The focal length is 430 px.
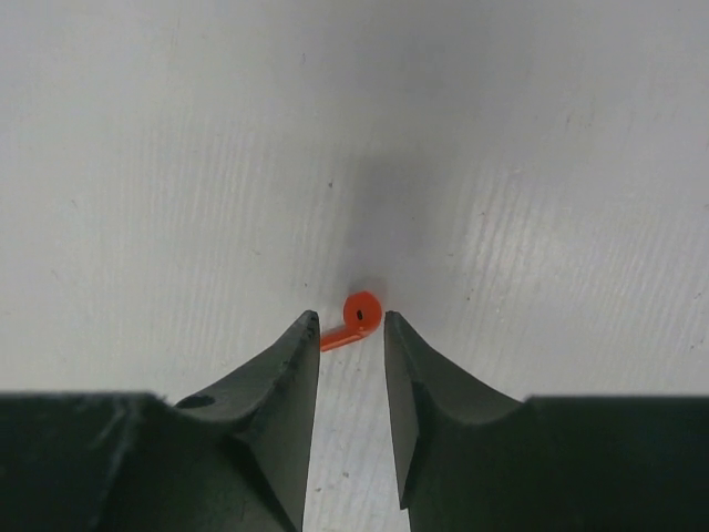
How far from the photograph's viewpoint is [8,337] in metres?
0.205

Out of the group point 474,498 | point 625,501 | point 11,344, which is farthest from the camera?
point 11,344

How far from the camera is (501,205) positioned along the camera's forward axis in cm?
16.2

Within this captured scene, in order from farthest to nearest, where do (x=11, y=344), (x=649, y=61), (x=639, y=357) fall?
1. (x=11, y=344)
2. (x=639, y=357)
3. (x=649, y=61)

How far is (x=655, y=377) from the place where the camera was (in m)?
0.171

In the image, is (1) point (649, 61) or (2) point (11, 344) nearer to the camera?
(1) point (649, 61)

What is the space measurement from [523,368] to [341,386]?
7.7cm

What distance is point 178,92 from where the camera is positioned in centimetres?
16.6

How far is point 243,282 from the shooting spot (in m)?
0.183

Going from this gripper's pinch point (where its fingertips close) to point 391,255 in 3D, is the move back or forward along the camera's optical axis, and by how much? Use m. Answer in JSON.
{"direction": "forward", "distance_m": 0.022}

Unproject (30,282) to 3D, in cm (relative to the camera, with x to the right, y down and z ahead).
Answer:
(-14.9, 0.6, 19.6)

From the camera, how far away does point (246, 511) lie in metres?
0.061

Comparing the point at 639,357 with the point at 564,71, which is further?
the point at 639,357

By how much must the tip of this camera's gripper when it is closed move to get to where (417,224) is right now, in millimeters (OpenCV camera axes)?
(25, -35, 18)

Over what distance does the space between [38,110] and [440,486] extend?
20.6 cm

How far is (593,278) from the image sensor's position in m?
0.164

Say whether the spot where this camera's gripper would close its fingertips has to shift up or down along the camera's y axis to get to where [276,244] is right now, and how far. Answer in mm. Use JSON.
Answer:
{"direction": "up", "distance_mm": 28}

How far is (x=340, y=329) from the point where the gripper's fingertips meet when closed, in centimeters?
3.5

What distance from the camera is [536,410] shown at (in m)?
0.035

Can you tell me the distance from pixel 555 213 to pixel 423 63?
2.87 inches

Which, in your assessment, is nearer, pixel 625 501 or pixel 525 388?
pixel 625 501

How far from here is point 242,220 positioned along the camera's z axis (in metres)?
0.176

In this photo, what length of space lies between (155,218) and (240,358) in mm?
70

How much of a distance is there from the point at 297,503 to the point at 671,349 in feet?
0.514

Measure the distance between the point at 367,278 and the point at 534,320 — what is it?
0.069 metres

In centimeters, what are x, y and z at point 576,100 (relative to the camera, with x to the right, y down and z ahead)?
(7.7, -5.9, 15.0)

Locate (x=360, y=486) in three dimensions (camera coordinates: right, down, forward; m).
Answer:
(0.002, 0.102, 0.201)
